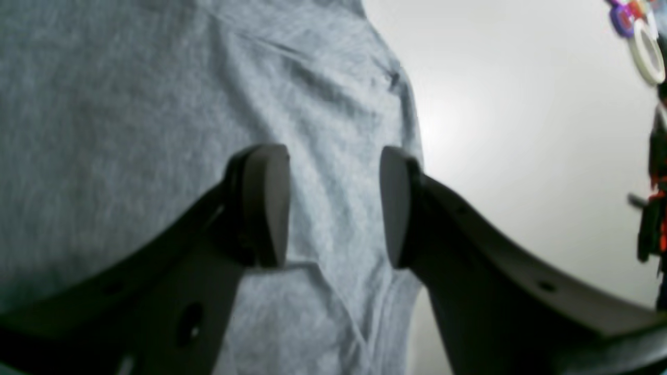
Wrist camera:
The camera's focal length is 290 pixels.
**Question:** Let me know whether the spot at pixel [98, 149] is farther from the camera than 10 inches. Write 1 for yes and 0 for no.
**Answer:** 0

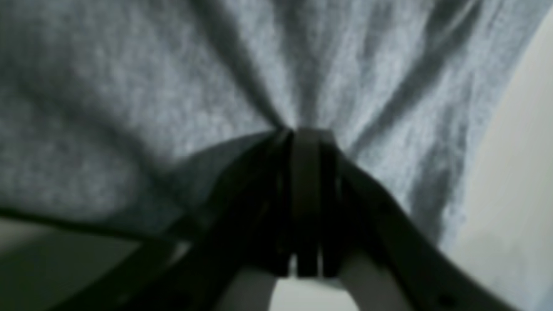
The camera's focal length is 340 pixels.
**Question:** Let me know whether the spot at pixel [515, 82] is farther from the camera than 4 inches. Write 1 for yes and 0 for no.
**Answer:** 1

